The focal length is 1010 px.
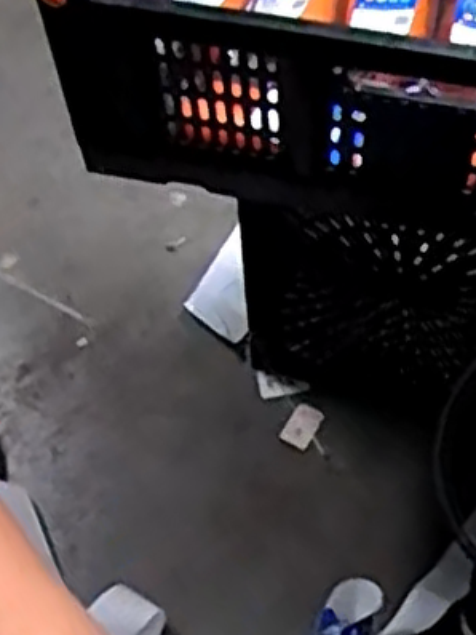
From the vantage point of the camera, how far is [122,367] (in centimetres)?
147.8

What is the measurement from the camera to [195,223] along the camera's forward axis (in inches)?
61.55

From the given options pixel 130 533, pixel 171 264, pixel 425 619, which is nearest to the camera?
pixel 425 619

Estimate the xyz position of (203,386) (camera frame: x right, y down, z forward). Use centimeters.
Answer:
(-4.7, 9.5, 145.1)

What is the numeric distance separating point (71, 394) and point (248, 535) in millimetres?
325

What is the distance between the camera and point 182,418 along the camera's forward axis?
4.734 ft

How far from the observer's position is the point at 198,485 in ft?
4.602

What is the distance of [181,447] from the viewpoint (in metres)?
1.432

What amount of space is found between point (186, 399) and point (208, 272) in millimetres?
182

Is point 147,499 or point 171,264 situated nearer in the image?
point 147,499

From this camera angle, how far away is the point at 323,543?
130.8 centimetres

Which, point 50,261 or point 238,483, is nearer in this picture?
point 238,483

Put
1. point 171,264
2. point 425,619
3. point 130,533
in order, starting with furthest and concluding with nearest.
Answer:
point 171,264 > point 130,533 > point 425,619

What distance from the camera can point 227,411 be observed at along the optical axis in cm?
143.4

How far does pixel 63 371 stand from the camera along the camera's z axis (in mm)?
1480

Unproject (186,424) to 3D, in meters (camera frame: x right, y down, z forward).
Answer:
(-0.071, 0.147, 1.441)

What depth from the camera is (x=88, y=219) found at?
156.3 centimetres

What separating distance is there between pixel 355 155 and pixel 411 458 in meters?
0.574

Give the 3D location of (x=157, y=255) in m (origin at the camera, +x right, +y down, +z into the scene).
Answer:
(-0.124, -0.096, 1.568)

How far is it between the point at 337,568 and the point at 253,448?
199 millimetres

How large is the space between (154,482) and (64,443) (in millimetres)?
130

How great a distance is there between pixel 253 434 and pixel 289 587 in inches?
8.31

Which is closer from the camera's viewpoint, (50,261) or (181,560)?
(181,560)
